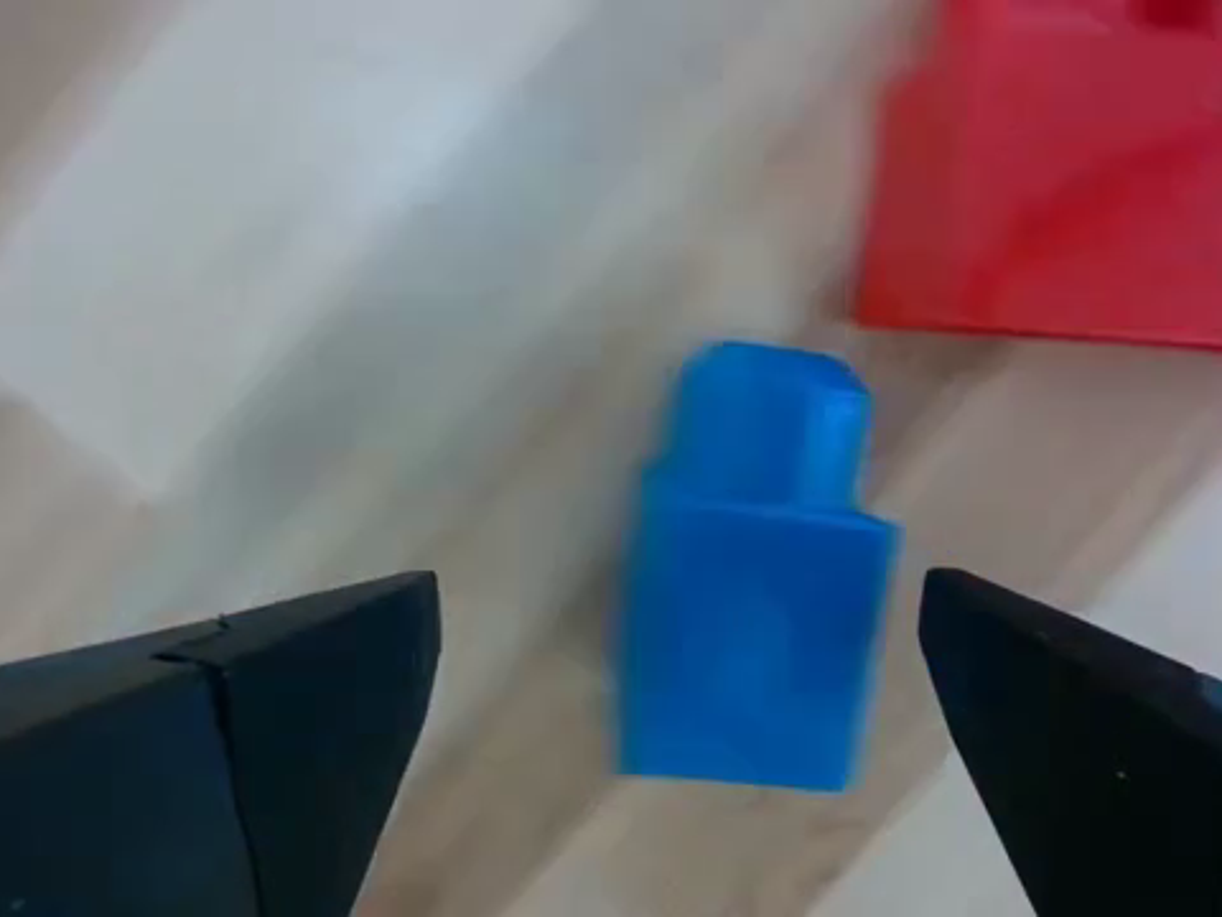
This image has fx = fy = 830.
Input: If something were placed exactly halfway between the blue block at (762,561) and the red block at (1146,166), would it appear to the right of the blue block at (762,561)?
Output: yes
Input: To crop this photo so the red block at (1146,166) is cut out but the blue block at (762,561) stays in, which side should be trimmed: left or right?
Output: right
